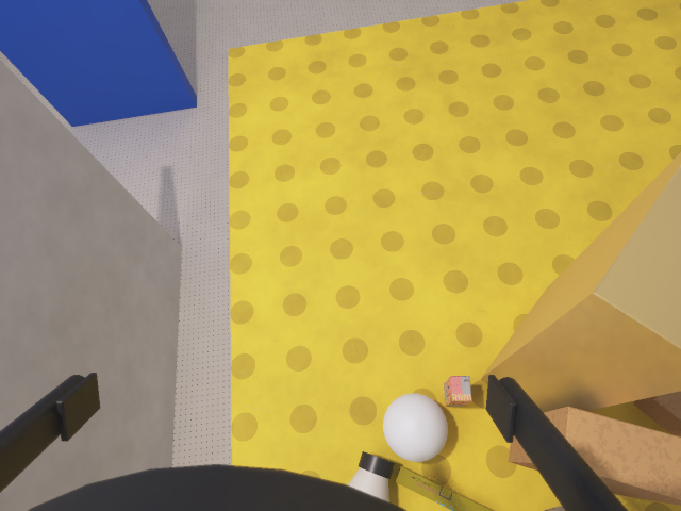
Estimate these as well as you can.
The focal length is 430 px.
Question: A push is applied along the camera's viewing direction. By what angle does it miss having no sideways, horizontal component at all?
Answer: 25 deg

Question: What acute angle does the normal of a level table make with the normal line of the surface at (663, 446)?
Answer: 0 deg

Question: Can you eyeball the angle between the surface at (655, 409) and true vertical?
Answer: 1 deg

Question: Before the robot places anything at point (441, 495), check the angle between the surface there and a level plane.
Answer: 1 deg

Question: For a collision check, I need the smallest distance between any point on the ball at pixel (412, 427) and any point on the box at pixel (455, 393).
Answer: 1cm

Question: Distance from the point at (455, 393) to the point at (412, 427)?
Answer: 5cm

